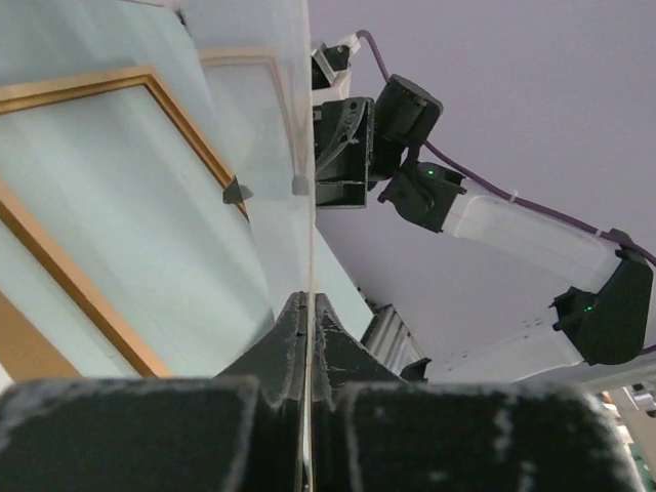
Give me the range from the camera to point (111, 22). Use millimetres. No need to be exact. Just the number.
669

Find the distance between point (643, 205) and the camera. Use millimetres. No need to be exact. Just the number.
752

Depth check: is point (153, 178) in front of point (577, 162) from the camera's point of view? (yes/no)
yes

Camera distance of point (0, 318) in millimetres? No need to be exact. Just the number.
371

